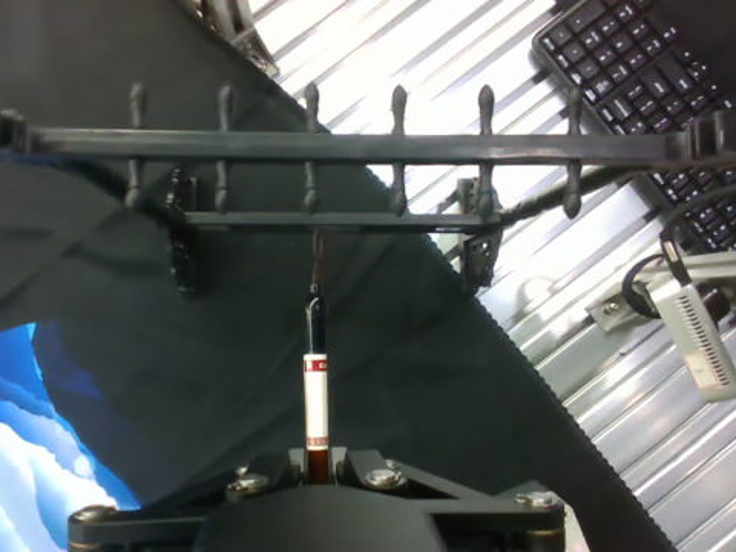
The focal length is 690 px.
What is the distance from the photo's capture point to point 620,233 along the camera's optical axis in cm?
64.3

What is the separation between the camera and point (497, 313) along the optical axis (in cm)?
63.1

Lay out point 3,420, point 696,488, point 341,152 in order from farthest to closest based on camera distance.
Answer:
point 696,488 > point 3,420 > point 341,152

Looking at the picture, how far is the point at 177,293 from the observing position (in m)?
0.61

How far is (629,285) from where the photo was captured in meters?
0.60

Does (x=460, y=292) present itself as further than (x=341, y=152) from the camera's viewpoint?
Yes

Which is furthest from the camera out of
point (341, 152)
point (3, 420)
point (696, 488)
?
point (696, 488)

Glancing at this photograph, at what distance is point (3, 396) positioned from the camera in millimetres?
591

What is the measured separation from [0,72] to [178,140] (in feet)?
1.44

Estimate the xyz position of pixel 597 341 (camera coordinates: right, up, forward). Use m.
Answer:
(0.205, -0.058, 0.636)

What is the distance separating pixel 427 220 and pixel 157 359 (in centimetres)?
27.5

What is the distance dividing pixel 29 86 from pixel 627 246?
21.90 inches

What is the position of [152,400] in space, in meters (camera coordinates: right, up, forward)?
(-0.189, -0.110, 0.600)

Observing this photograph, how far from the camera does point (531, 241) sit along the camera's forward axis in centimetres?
63.6

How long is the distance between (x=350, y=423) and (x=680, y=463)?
29.5cm

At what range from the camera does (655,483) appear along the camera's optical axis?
63.3 cm

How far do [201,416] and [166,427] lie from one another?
0.03 metres

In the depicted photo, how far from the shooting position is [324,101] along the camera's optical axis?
0.63m

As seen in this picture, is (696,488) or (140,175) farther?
(696,488)

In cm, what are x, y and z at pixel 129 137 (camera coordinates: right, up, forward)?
(-9.3, 5.4, 26.6)

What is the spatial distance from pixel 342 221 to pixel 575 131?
0.771 feet

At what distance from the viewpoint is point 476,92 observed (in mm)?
639
